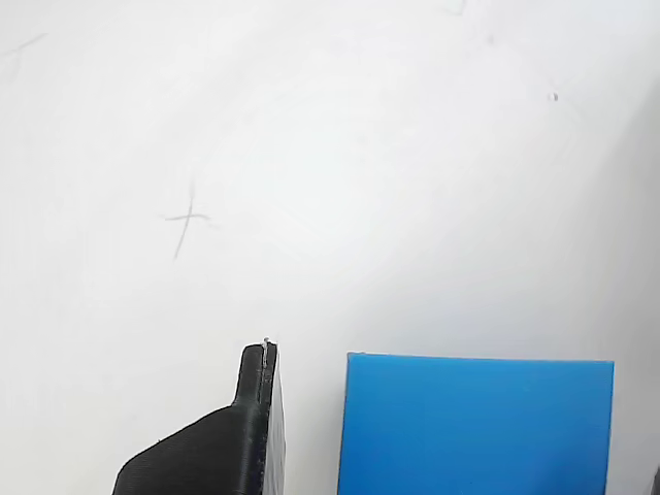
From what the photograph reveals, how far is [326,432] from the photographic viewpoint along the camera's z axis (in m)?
0.15

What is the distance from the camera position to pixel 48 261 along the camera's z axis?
0.541 feet

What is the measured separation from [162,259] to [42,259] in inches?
1.33

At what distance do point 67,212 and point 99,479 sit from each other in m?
0.07

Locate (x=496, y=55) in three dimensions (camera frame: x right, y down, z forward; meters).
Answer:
(0.037, -0.050, 0.172)

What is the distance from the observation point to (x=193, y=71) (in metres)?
0.18

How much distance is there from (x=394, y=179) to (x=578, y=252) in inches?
1.81

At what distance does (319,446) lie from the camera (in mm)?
147

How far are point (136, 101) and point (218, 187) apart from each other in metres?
0.04

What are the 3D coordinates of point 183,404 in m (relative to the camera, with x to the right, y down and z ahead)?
(-0.037, 0.035, 0.153)

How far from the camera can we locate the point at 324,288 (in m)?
0.16

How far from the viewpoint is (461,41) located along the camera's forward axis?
0.17 m

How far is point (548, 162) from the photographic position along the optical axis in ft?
0.54

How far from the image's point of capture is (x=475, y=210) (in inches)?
6.34

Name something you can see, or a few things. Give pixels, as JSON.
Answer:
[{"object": "blue cube", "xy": [476, 425]}]
